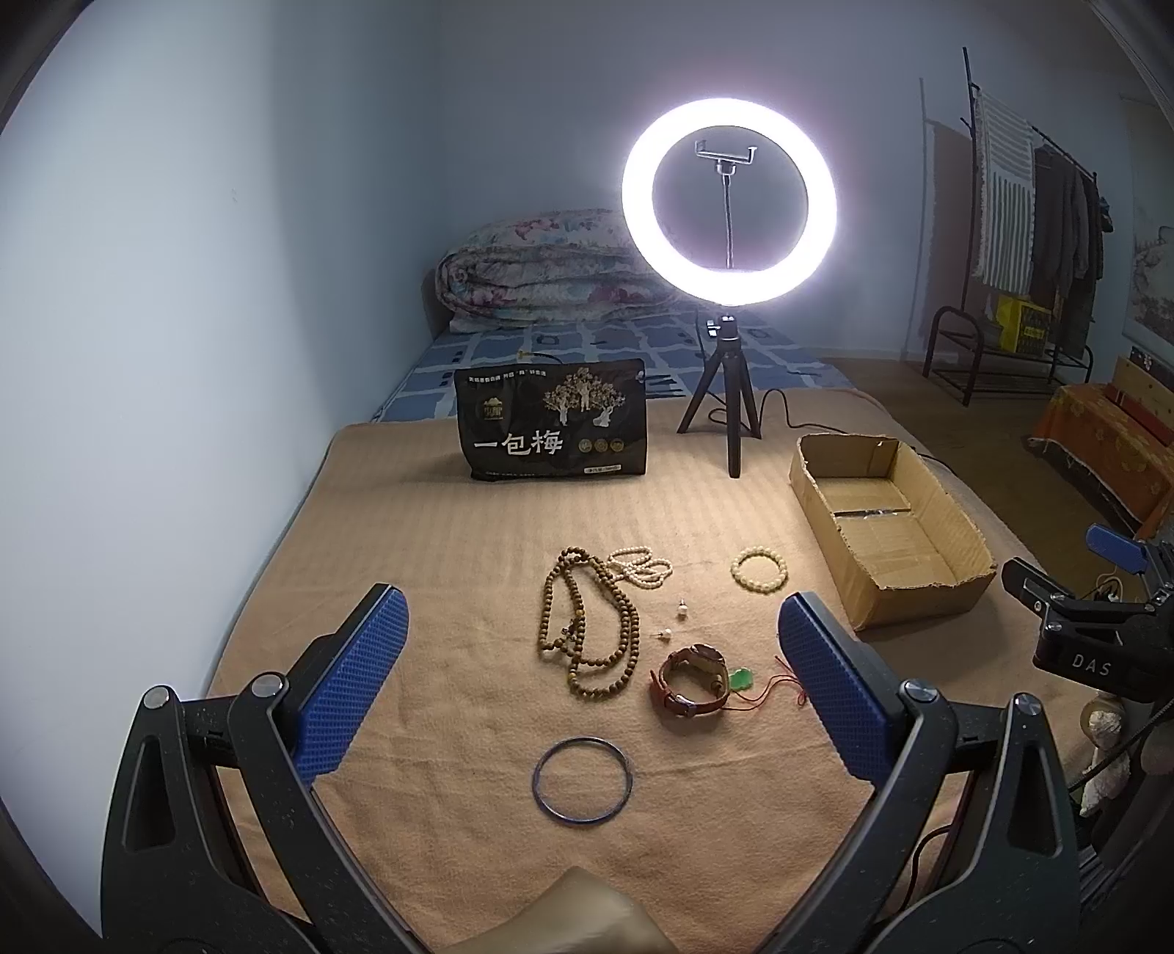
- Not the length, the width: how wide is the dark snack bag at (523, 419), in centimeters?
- The dark snack bag at (523, 419): about 14.2 centimeters.
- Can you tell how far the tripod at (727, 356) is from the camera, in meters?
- Roughly 0.561 meters.
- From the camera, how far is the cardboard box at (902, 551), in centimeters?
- That's 41.6 centimeters.
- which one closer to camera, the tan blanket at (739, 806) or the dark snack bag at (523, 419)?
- the tan blanket
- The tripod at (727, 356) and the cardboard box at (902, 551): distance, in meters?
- Estimated: 0.330 meters.
